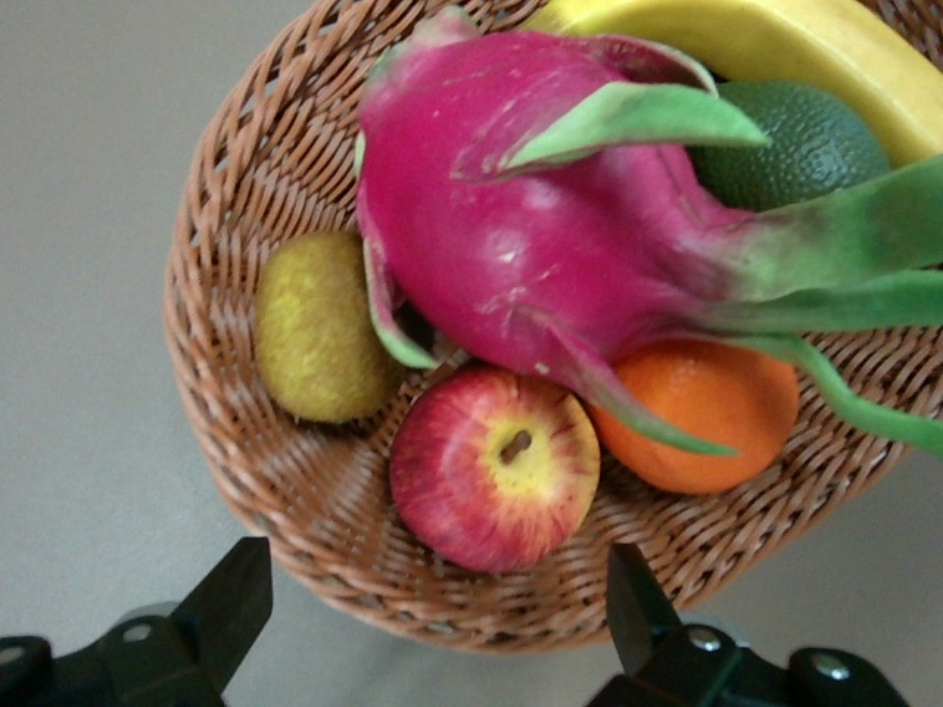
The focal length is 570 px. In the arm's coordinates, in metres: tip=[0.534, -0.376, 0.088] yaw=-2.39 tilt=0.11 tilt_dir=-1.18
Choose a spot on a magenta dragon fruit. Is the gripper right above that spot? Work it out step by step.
Magenta dragon fruit: at (535, 209)
Where the gripper would land: (441, 555)
Offset right in the image ≈ 0.027 m
Offset up in the image ≈ 0.099 m
Image right, in the arm's axes = (cos(yaw), sin(yaw)) = (cos(-2.39), sin(-2.39)) = (-0.731, -0.683)
Image up, in the arm's axes = (-sin(yaw), cos(yaw)) = (0.683, -0.731)
Move = offset right × image right + offset up × image up = 0.027 × (-0.731, -0.683) + 0.099 × (0.683, -0.731) = (0.048, -0.091) m
Goal = tip + move = (0.534, -0.376) + (0.048, -0.091) = (0.582, -0.467) m
Distance to move = √(0.048² + (-0.091)²) = 0.103 m
Lined up (within 0.02 m)? 0.103 ≥ 0.02, so no
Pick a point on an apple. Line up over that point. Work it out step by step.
Apple: at (495, 448)
Where the gripper would land: (441, 555)
Offset right in the image ≈ 0.018 m
Offset up in the image ≈ 0.034 m
Image right, in the arm's axes = (cos(yaw), sin(yaw)) = (cos(-2.39), sin(-2.39)) = (-0.731, -0.683)
Image up, in the arm's axes = (-sin(yaw), cos(yaw)) = (0.683, -0.731)
Move = offset right × image right + offset up × image up = 0.018 × (-0.731, -0.683) + 0.034 × (0.683, -0.731) = (0.010, -0.037) m
Goal = tip + move = (0.534, -0.376) + (0.010, -0.037) = (0.544, -0.413) m
Distance to move = √(0.010² + (-0.037)²) = 0.038 m
Lined up already (within 0.02 m)? 0.038 ≥ 0.02, so no
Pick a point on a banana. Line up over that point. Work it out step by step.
Banana: at (833, 44)
Where the gripper would land: (441, 555)
Offset right in the image ≈ 0.143 m
Offset up in the image ≈ 0.172 m
Image right, in the arm's axes = (cos(yaw), sin(yaw)) = (cos(-2.39), sin(-2.39)) = (-0.731, -0.683)
Image up, in the arm's axes = (-sin(yaw), cos(yaw)) = (0.683, -0.731)
Move = offset right × image right + offset up × image up = 0.143 × (-0.731, -0.683) + 0.172 × (0.683, -0.731) = (0.013, -0.223) m
Goal = tip + move = (0.534, -0.376) + (0.013, -0.223) = (0.547, -0.599) m
Distance to move = √(0.013² + (-0.223)²) = 0.223 m
Lined up already (within 0.02 m)? 0.223 ≥ 0.02, so no
